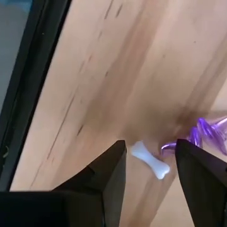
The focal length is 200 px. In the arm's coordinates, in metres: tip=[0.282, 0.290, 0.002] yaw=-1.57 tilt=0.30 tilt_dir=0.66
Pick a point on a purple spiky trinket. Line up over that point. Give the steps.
Purple spiky trinket: pixel (210, 133)
Where the gripper would land: (155, 144)
Offset right in the image ≈ 0.029 m
Offset up in the image ≈ 0.008 m
Image right, in the arm's axes = (cos(yaw), sin(yaw)) = (cos(-1.57), sin(-1.57)) = (0.001, -1.000)
Image up, in the arm's axes = (-sin(yaw), cos(yaw)) = (1.000, 0.001)
Move = offset right · image right + offset up · image up = 0.029 · (0.001, -1.000) + 0.008 · (1.000, 0.001) = (0.008, -0.029) m
Target = tip + move = (0.282, 0.290) + (0.008, -0.029) = (0.290, 0.261) m
Distance to move = √(0.008² + (-0.029)²) = 0.030 m
Lined up already (within 0.02 m)? 0.030 ≥ 0.02, so no
